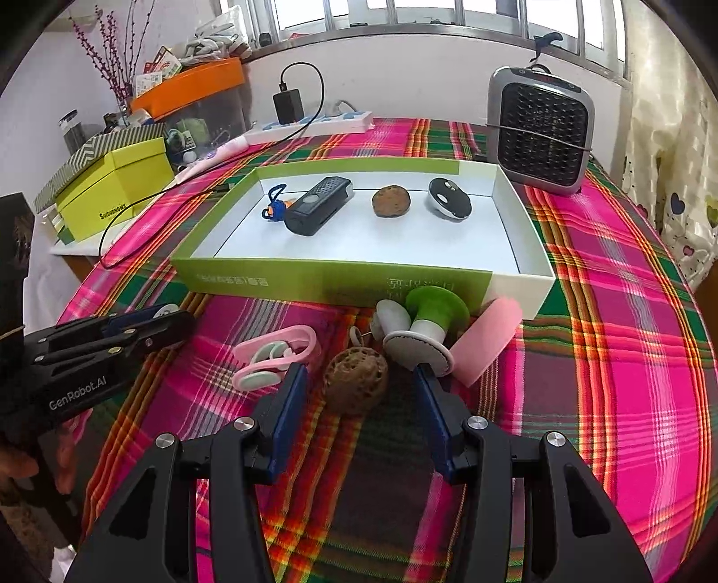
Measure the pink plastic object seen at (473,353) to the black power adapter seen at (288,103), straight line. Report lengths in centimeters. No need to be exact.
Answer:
About 51 cm.
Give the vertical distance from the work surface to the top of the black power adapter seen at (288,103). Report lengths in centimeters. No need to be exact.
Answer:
It reaches 9 cm.
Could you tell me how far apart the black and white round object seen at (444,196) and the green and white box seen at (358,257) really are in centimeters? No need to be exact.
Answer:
I get 9 cm.
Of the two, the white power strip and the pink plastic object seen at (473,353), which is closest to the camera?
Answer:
It looks like the pink plastic object is nearer.
